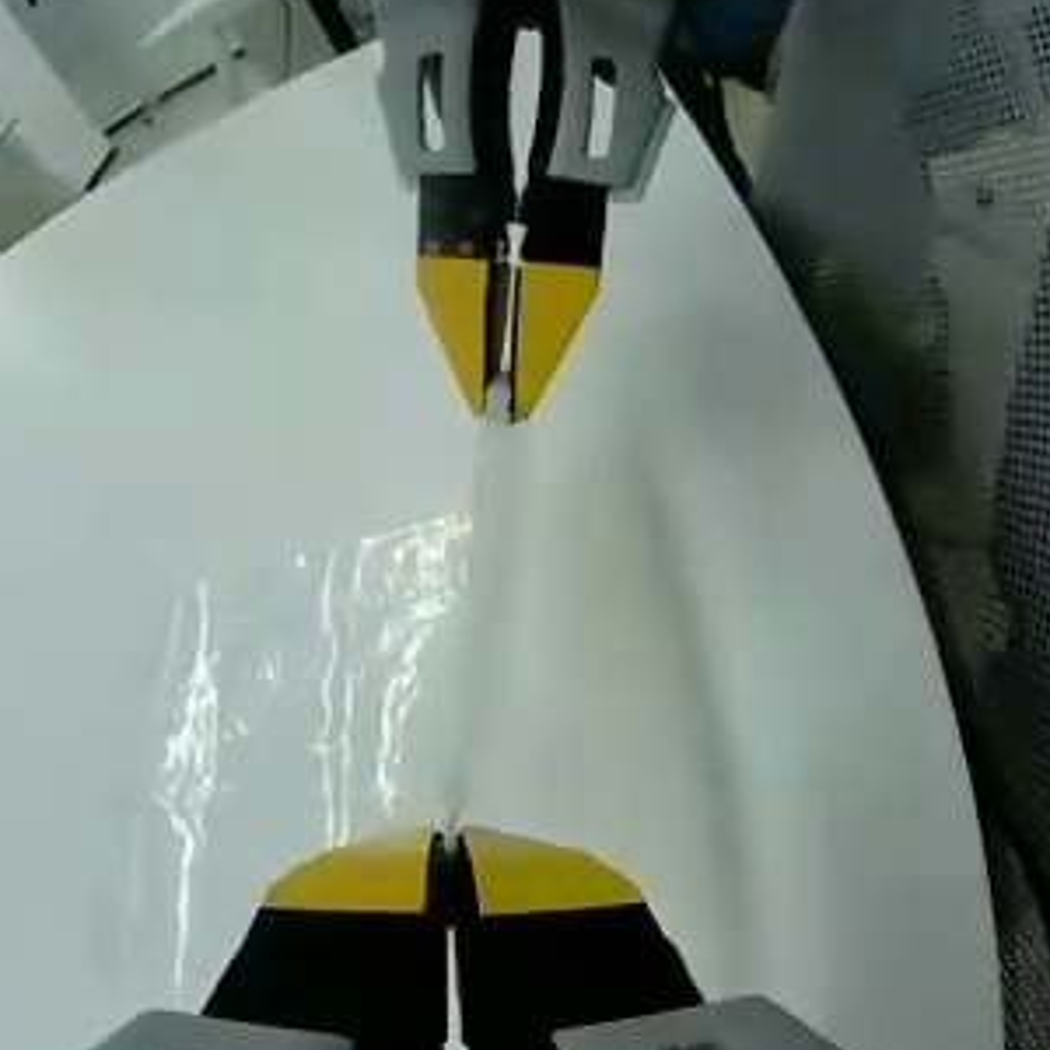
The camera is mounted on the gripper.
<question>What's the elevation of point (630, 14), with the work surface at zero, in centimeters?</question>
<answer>14.8</answer>
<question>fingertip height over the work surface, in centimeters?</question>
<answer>9.8</answer>
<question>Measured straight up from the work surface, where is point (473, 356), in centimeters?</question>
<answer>8.1</answer>
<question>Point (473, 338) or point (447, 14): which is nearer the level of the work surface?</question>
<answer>point (473, 338)</answer>
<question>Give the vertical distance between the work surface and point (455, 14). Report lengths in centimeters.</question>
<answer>16.1</answer>
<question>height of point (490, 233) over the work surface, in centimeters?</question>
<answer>10.6</answer>
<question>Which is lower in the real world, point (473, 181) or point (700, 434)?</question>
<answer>point (700, 434)</answer>
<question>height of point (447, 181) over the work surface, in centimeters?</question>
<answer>12.2</answer>
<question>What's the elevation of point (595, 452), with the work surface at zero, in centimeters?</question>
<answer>0.0</answer>
